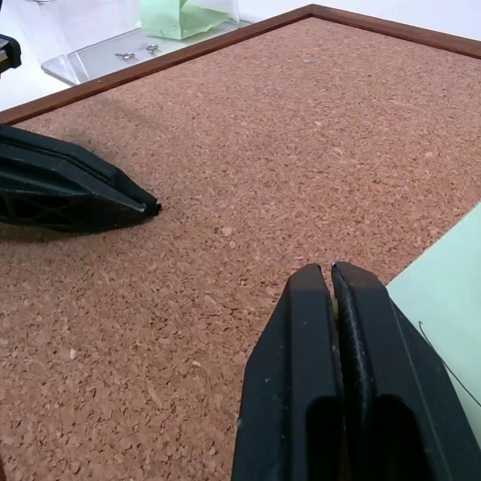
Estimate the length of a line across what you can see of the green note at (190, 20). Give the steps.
Actual size ≈ 6.7 cm
Edges: (141, 20), (225, 20)
Apparent size = 225 − 141 = 84 px
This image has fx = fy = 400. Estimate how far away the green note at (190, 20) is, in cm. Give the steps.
Depth = focal length × actual size / apparent size = 400 × 6.7 / 84 = 31.9 cm
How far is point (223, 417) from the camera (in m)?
0.089
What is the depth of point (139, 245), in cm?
13.3
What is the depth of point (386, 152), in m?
0.157
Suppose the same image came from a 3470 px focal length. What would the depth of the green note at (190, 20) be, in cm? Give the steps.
Depth = focal length × actual size / apparent size = 3470 × 6.7 / 84 = 276.8 cm
